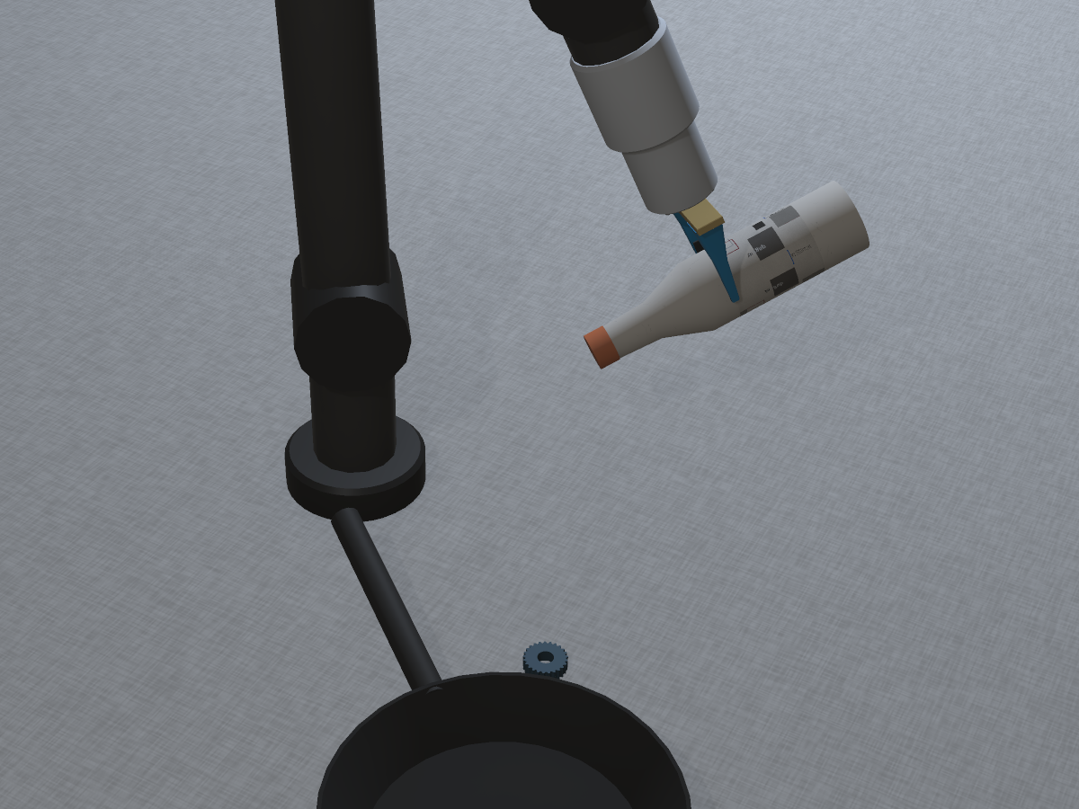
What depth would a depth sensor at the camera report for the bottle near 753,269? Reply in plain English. 1.35 metres or so.
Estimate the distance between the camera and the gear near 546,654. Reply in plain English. 1.28 metres.
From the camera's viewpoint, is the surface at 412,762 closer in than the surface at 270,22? yes
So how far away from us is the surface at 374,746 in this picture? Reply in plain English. The camera is 1.17 metres from the surface at 374,746.
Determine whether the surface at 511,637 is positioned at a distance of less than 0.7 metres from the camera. no
